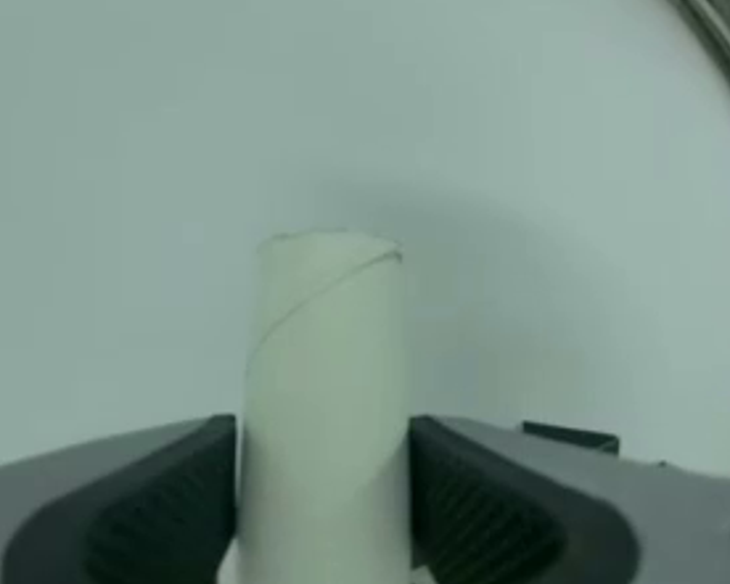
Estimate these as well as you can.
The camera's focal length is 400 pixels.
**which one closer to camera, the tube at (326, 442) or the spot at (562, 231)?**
tube at (326, 442)

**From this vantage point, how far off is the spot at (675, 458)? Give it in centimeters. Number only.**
52.3

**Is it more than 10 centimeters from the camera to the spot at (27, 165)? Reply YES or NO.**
YES

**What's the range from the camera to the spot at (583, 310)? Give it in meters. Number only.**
0.401

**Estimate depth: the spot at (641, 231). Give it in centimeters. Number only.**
51.4

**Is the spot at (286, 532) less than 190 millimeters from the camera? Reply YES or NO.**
YES

